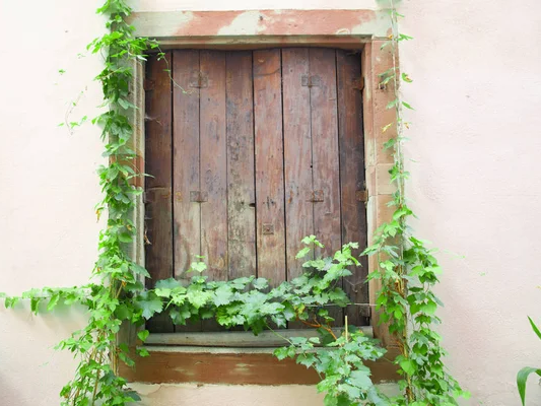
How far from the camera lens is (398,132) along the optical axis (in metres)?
2.88

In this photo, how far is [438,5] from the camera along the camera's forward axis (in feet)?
9.82

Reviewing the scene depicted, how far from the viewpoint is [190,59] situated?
314 centimetres

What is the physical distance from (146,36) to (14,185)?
1.12 metres

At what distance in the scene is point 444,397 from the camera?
255 centimetres

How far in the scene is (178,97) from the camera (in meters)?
3.13

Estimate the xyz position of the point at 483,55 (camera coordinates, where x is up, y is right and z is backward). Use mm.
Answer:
(840, 1212, -2979)

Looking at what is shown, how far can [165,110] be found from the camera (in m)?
3.13

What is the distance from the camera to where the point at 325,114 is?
310 centimetres

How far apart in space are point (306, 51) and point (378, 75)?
46cm

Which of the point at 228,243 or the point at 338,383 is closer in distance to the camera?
the point at 338,383

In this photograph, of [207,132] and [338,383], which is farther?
[207,132]

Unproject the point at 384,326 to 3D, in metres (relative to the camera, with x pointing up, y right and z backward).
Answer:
(-0.67, 0.62, -2.85)

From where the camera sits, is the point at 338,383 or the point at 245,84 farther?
the point at 245,84

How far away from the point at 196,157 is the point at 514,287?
193cm

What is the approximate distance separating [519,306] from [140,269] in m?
2.06

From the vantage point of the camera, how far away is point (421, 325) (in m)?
2.67

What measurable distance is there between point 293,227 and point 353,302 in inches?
21.5

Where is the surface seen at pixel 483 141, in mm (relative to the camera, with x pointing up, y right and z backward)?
(345, 1196, -2938)

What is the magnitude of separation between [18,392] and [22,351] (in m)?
0.22

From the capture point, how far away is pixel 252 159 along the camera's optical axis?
122 inches
